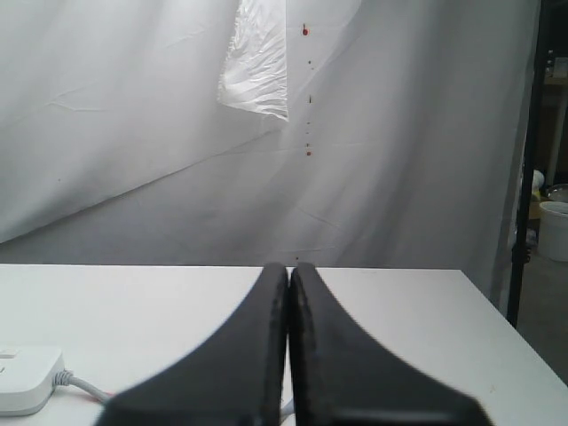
[request] Tell which is farther away: the spot at pixel (x=192, y=40) or the spot at pixel (x=439, y=215).
[reply] the spot at pixel (x=439, y=215)
[request] Tell which is farther away: the spot at pixel (x=466, y=67) or the spot at pixel (x=169, y=358).
[reply] the spot at pixel (x=466, y=67)
[request] Tell which is farther away: the spot at pixel (x=348, y=219) or the spot at pixel (x=115, y=373).
[reply] the spot at pixel (x=348, y=219)
[request] What is the Euclidean distance between the spot at pixel (x=115, y=373) and the spot at pixel (x=384, y=172)?
[reply] 65.0 cm
[request] Find the depth of the spot at pixel (x=384, y=172).
[reply] 92.1 cm
